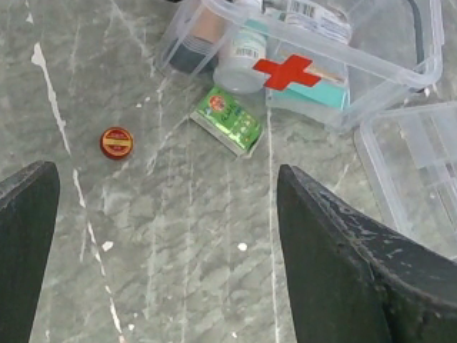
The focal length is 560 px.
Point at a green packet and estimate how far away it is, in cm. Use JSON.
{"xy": [220, 113], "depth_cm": 47.9}
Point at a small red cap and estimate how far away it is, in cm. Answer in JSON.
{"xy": [114, 139], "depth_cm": 44.8}
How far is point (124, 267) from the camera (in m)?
0.42
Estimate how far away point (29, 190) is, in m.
0.13
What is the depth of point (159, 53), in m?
0.49
